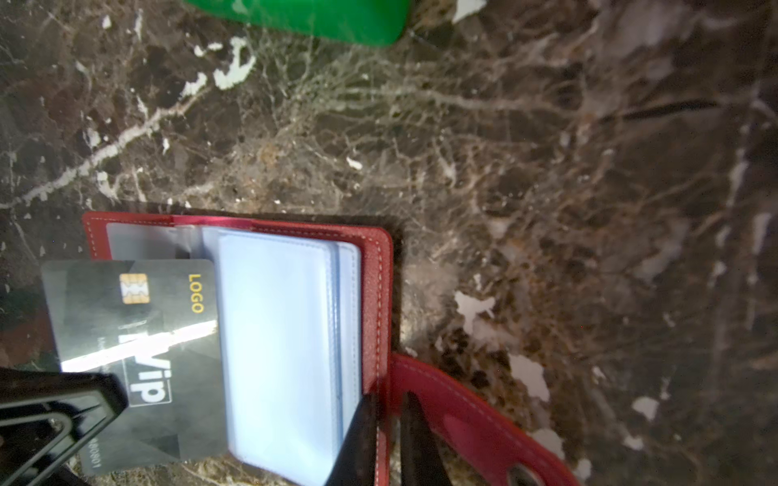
Looking at this image, which object is farther from the gripper's fingertips: the card holder @ <377, 286> or the black VIP card @ <139, 328>?
black VIP card

If the robot picked up the black VIP card @ <139, 328>, would it need to carry it left or right to reach the pale blue pockets @ <274, 336>?
right

To move away from the pale blue pockets @ <274, 336>, should the gripper go up or down in the image?
down

